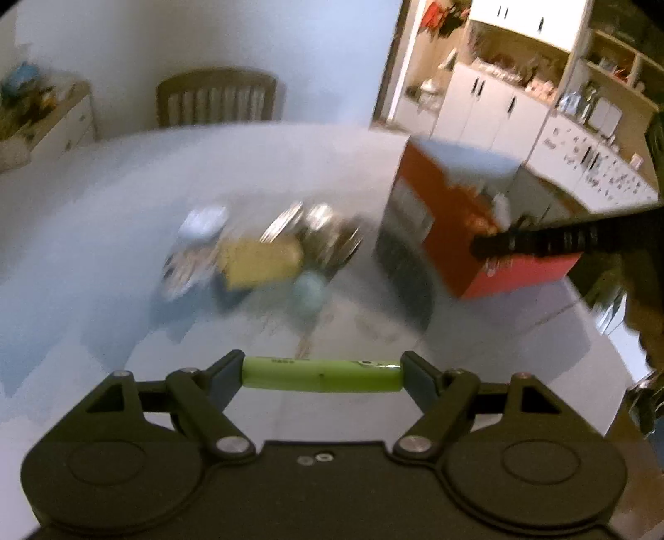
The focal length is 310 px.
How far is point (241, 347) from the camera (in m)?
0.26
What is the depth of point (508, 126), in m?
1.74
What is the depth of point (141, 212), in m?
0.35
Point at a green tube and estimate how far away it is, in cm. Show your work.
Pixel: (268, 374)
Opposite edges: (322, 360), (322, 392)
Size in the image = 392 - 360 = 32 px
True size: about 1.5 cm
Distance from the camera = focal length * true size / size in the image = 310 * 1.5 / 32 = 14.5 cm
